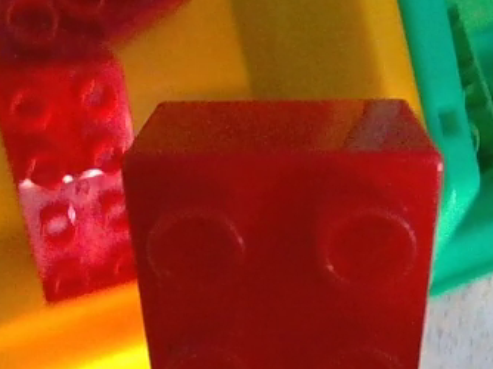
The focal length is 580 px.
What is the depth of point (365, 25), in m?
0.13
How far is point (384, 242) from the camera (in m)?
0.06
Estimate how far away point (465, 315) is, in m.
0.24
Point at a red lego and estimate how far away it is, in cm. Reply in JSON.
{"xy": [284, 216], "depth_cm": 6.0}
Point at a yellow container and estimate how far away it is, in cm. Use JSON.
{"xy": [294, 16], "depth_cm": 16.1}
